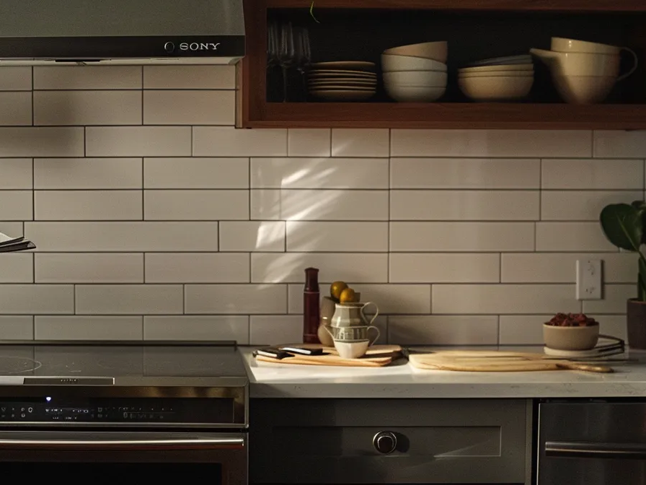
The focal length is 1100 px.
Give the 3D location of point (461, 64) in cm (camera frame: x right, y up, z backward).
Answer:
(33, 43, -267)

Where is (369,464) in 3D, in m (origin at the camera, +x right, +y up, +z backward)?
(0.10, -0.48, -2.40)

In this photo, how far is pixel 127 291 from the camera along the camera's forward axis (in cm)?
288

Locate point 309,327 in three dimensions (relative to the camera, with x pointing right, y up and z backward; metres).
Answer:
(-0.03, -0.22, -2.80)

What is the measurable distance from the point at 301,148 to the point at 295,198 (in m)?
0.13

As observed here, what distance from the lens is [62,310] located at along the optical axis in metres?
2.87

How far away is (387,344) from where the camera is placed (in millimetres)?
2933

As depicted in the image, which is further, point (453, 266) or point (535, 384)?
point (453, 266)

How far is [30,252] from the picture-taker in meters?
2.86

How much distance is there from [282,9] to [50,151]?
736mm

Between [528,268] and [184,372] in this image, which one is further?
[528,268]

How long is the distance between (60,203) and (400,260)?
0.91m

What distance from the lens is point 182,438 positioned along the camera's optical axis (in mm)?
2269

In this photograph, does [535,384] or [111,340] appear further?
[111,340]

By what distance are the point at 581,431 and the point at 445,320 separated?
0.63 m

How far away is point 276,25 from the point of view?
2.59 meters

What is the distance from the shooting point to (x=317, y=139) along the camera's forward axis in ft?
9.45

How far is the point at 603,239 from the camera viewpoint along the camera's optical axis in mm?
2981

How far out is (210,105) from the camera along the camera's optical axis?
285 cm

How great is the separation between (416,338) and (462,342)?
0.12 m

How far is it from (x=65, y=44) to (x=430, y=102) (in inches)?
34.2
